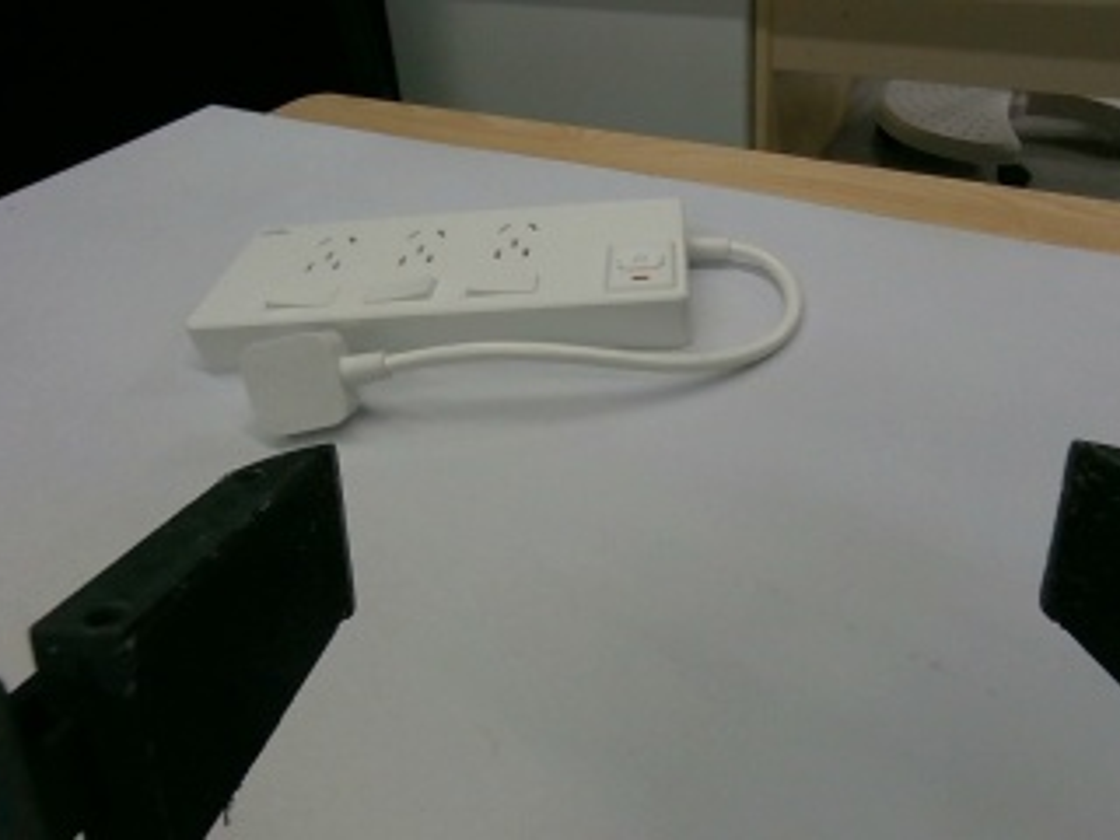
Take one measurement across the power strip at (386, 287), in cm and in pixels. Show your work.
Real size ≈ 21.3 cm
Endpoints: (206, 296), (689, 272)
Size in pixels = √((689 − 206)² + (296 − 272)²) = 484 px
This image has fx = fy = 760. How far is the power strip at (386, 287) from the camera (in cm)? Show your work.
Depth = focal length × real size ÷ size in pixels = 760 × 21.3 ÷ 484 = 33.4 cm
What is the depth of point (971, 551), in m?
0.226
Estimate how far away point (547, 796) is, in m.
0.184
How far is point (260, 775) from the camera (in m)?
0.195
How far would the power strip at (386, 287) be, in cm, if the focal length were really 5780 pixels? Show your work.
Depth = focal length × real size ÷ size in pixels = 5780 × 21.3 ÷ 484 = 254.4 cm
